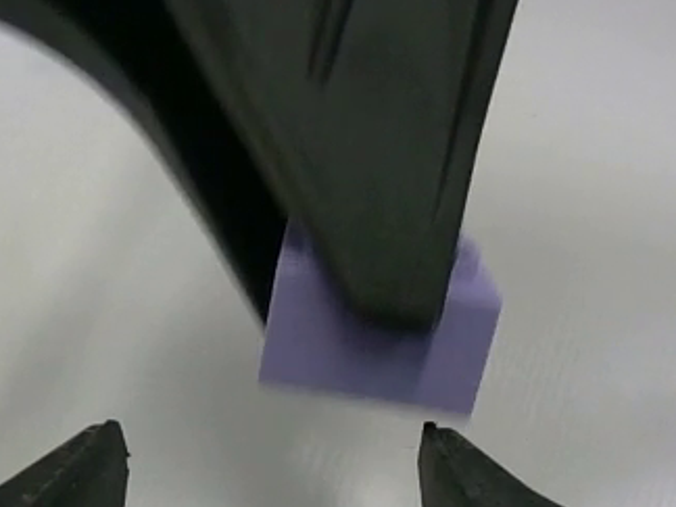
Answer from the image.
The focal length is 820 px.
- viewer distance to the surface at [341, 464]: 36 cm
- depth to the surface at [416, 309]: 11 cm
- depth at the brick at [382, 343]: 11 cm
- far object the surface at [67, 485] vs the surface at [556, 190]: the surface at [556, 190]
